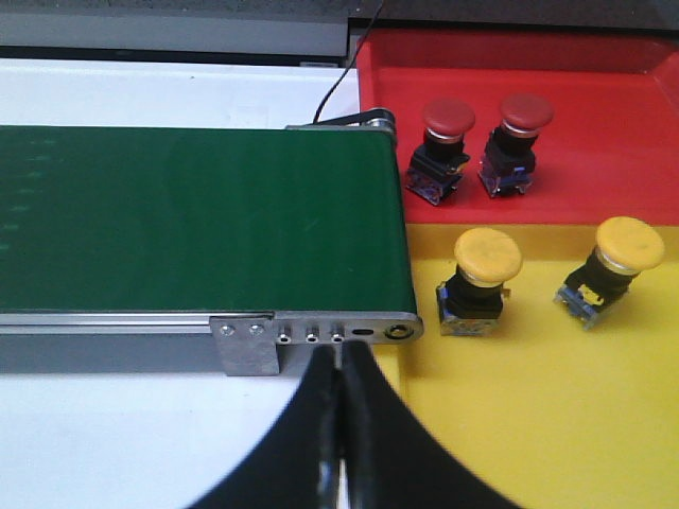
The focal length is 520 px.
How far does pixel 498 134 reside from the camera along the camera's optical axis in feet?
1.298

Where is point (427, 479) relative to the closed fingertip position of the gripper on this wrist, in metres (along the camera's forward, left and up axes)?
(-0.052, -0.010, 0.002)

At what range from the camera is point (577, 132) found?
0.484 metres

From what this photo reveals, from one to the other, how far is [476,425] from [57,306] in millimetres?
241

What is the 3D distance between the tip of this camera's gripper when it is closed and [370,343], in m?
0.174

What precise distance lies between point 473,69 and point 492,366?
333 mm

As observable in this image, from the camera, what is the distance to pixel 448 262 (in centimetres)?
38.4

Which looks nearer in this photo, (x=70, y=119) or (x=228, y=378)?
(x=228, y=378)

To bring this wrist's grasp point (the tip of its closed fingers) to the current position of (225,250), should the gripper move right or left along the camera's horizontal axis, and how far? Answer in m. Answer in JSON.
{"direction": "left", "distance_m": 0.068}

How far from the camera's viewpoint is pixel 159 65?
0.530 metres

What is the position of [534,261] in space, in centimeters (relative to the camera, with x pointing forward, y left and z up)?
(38.6, -14.2, -1.3)

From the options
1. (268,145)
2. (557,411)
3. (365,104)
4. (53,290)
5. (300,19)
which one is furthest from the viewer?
(300,19)

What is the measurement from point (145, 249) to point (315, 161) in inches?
4.79

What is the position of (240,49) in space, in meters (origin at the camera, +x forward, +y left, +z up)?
(0.536, 0.105, 0.199)

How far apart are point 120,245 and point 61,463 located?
0.407ft

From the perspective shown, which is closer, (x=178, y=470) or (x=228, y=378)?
(x=178, y=470)

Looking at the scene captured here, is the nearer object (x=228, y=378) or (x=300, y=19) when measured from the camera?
(x=228, y=378)

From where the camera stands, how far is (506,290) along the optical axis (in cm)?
32.1

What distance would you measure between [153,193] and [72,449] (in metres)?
0.153

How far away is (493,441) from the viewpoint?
11.84 inches

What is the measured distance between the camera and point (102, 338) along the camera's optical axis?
31.3cm

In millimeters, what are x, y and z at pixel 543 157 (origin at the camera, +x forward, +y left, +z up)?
(461, -177, 76)

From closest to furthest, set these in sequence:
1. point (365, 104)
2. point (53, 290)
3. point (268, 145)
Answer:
1. point (53, 290)
2. point (268, 145)
3. point (365, 104)

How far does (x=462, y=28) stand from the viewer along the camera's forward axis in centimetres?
51.0

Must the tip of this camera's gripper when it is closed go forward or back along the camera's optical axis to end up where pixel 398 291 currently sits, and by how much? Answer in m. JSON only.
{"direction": "forward", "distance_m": 0.167}

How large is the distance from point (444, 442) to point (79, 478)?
0.202 meters

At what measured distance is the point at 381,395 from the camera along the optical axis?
8.9cm
